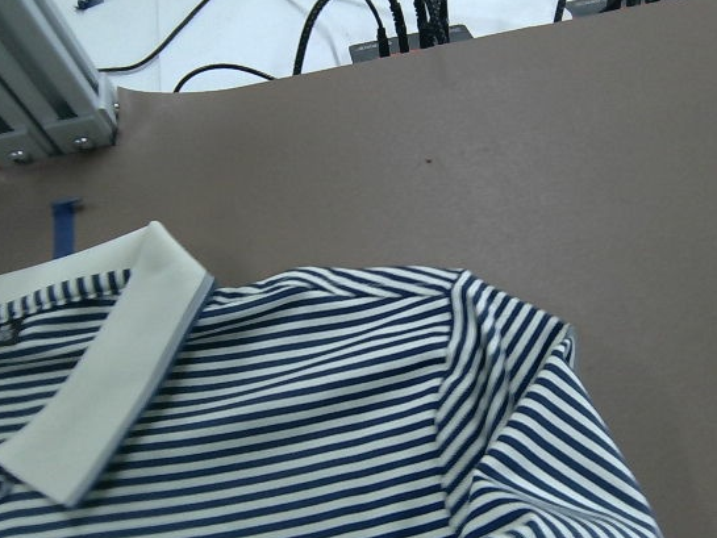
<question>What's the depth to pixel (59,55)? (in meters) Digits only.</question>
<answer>0.278</answer>
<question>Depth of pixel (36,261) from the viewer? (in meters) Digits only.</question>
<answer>0.305</answer>
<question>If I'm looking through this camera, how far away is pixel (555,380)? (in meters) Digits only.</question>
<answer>0.214</answer>
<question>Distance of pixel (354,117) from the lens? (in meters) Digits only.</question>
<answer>0.328</answer>
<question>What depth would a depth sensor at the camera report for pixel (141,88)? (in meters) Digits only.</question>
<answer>0.509</answer>
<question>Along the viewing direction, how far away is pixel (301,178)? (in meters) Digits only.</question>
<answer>0.313</answer>
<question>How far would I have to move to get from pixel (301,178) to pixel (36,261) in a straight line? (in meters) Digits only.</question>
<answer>0.136</answer>
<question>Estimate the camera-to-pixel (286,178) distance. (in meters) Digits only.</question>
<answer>0.314</answer>
